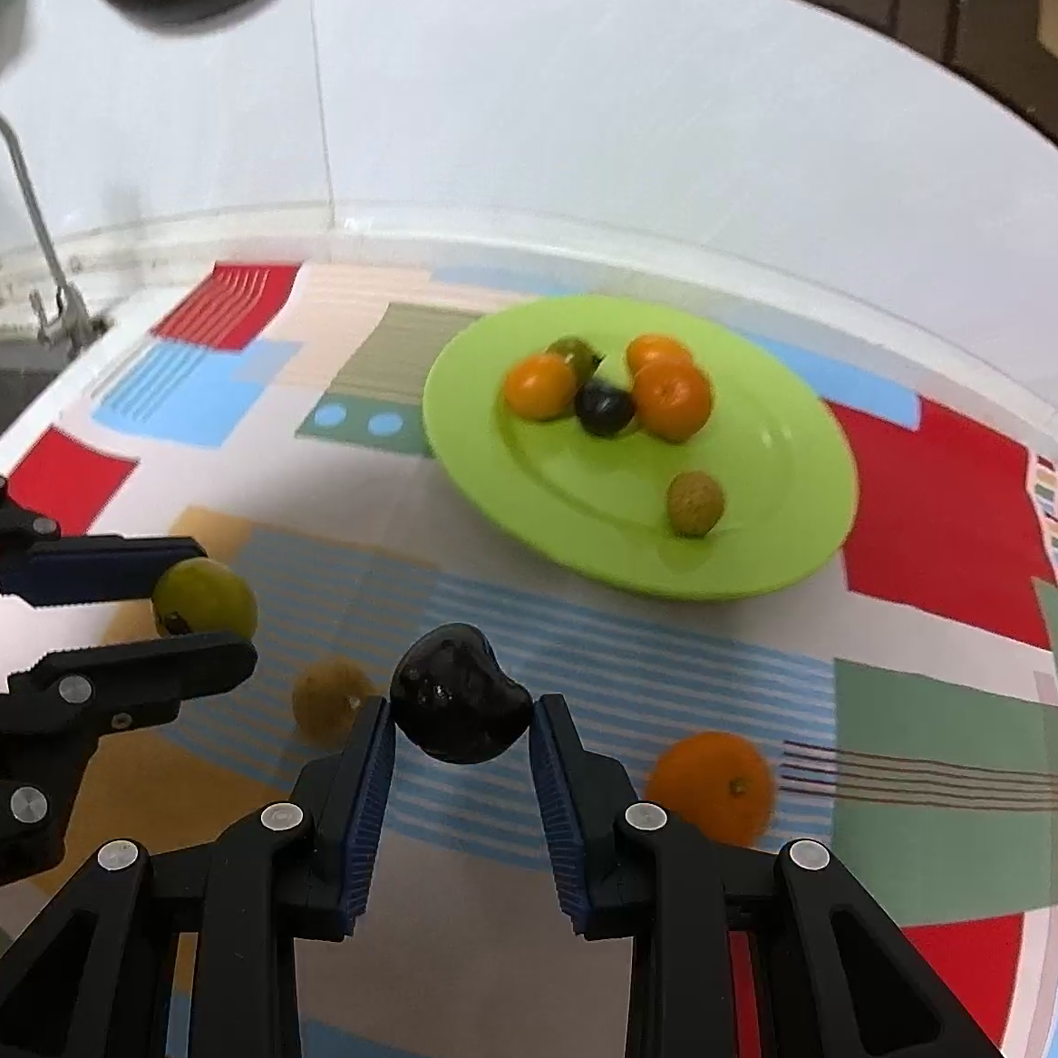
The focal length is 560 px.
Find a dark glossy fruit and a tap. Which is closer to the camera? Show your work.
Dark glossy fruit: pixel (459, 704), depth ≈ 11.1 cm
Tap: pixel (40, 228), depth ≈ 28.0 cm
Comparison: 11.1 < 28.0
Closer: dark glossy fruit
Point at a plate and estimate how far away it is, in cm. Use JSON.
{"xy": [799, 564], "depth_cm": 19.5}
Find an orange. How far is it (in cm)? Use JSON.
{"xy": [713, 786], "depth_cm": 13.5}
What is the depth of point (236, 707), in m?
0.183
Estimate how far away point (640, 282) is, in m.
0.307
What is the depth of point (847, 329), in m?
0.274
